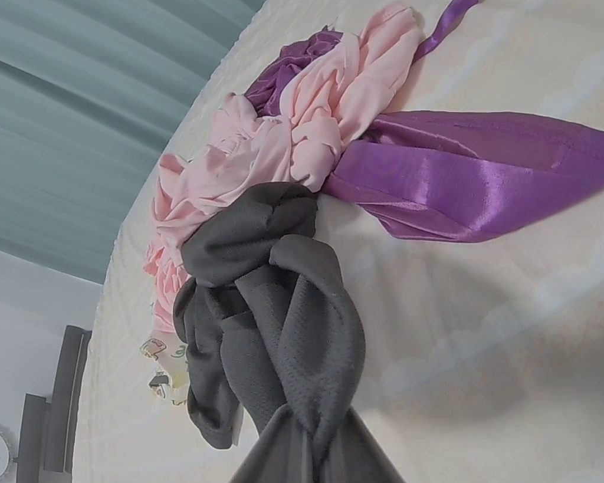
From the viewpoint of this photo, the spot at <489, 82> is 15.9 centimeters away.
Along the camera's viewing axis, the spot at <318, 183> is 22.3 centimeters out.
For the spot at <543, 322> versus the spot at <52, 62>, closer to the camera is the spot at <543, 322>.
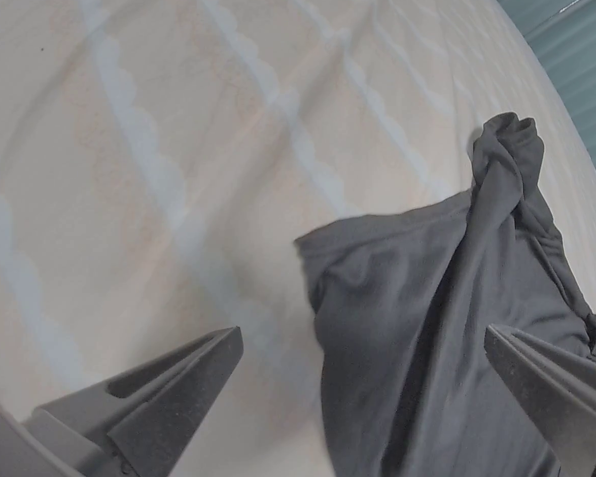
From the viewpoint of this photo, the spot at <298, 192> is 13.8 centimeters away.
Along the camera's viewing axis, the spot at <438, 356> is 13.8 centimeters out.
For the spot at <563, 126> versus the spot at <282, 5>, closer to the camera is the spot at <282, 5>.
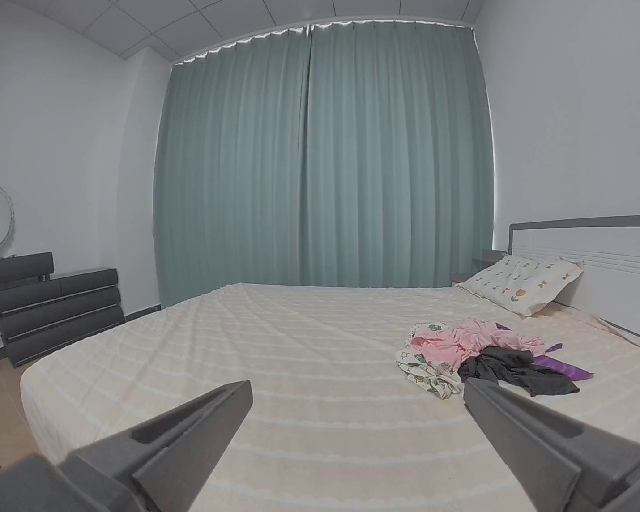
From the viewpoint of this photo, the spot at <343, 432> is 33.1 centimeters away.
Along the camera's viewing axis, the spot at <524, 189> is 113.4 centimeters out.
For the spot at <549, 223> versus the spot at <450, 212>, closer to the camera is the spot at <549, 223>.
